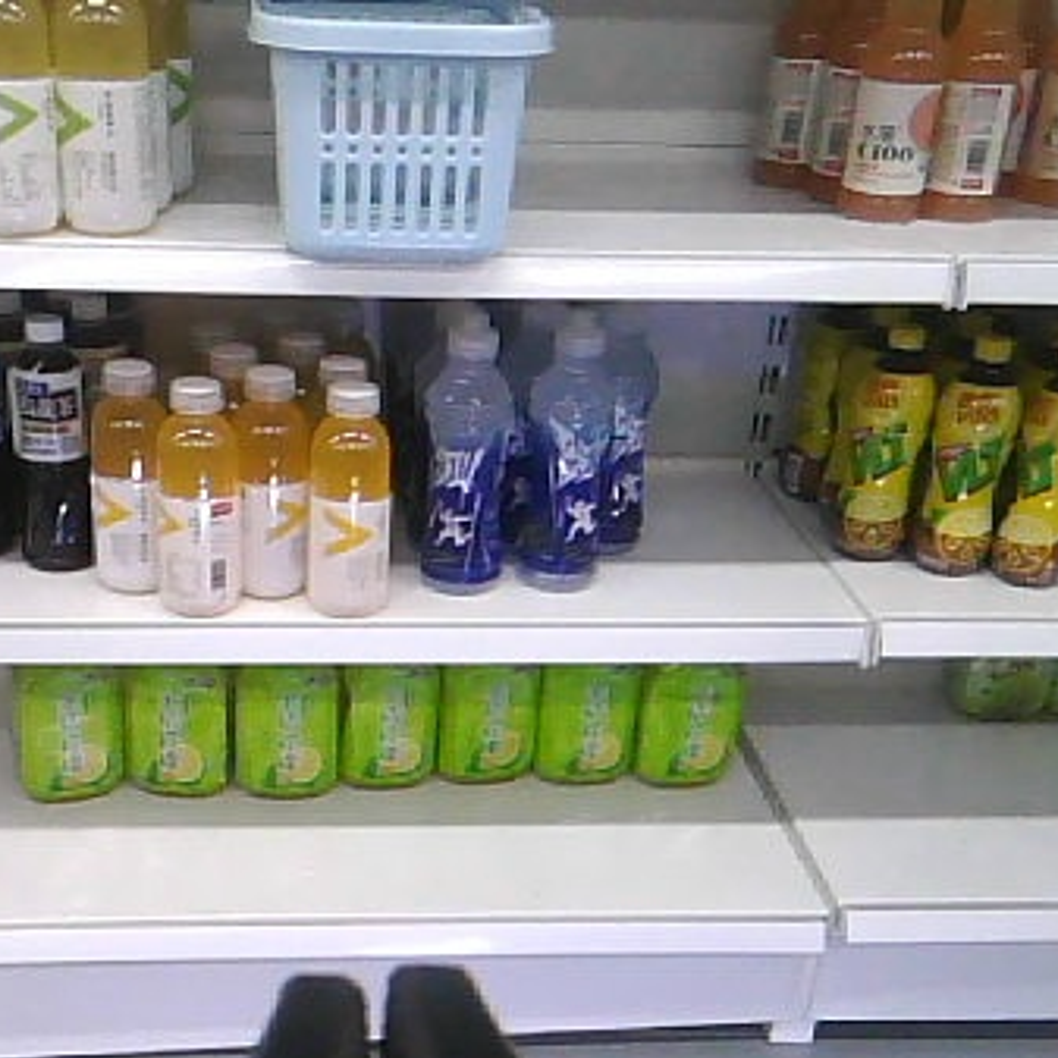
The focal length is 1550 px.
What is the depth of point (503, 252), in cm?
111.6
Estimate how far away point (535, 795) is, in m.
1.511
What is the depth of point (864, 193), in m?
1.234
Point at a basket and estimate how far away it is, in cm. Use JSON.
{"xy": [400, 161], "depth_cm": 104.2}
